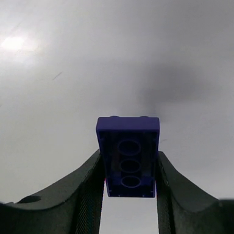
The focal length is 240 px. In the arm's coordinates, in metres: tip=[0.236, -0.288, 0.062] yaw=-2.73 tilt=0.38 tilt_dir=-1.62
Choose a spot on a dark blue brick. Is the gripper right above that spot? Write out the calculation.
Dark blue brick: at (128, 155)
Where the gripper would land: (130, 154)
Gap right in the picture ≈ -0.004 m
Gap up in the picture ≈ 0.016 m
Picture right, in the arm's axes = (cos(yaw), sin(yaw)) = (cos(-2.73), sin(-2.73)) = (-0.916, -0.400)
Picture up, in the arm's axes = (-sin(yaw), cos(yaw)) = (0.400, -0.916)
Move = gap right × picture right + gap up × picture up = -0.004 × (-0.916, -0.400) + 0.016 × (0.400, -0.916) = (0.010, -0.013) m
New position = tip + move = (0.236, -0.288) + (0.010, -0.013) = (0.246, -0.301) m
Length of the move = √(0.010² + (-0.013)²) = 0.016 m
Lined up (within 0.02 m)? 0.016 < 0.02, so yes
